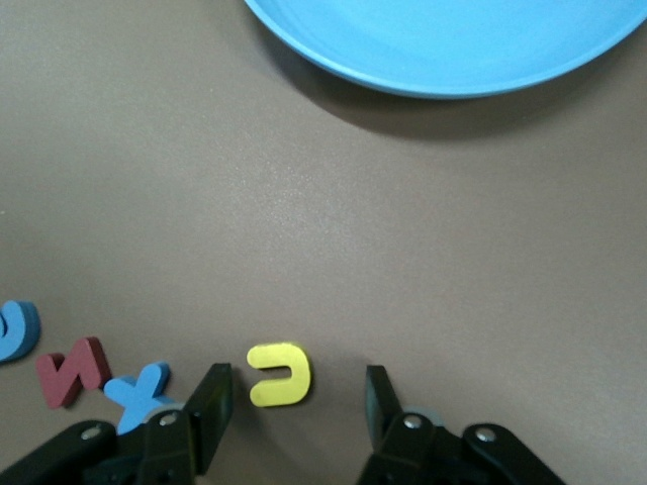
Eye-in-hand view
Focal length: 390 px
Need to know the nearer one: the spot at column 519, row 86 or the spot at column 156, row 318.
Answer:
spot at column 519, row 86
Tell me how far into the scene the spot at column 371, row 232 sits, measured from the camera. [m] Number only.
Answer:
0.167
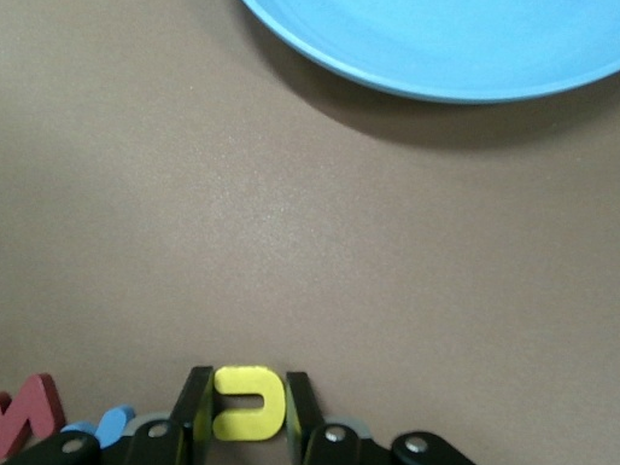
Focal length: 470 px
Need to know the nearer one: the spot at column 53, row 0 or the spot at column 530, row 288.
Answer:
spot at column 530, row 288
Tell me how far into the scene the spot at column 167, row 157 sits, measured from the camera. [m] Number only.
Answer:
0.181
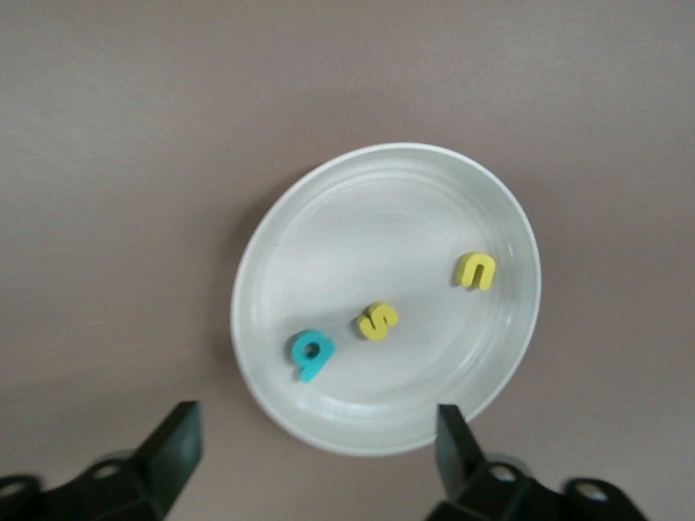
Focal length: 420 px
Tell me how far into the scene the spot at column 111, row 155 sits, measured from the camera. [m] Number only.
Answer:
0.223
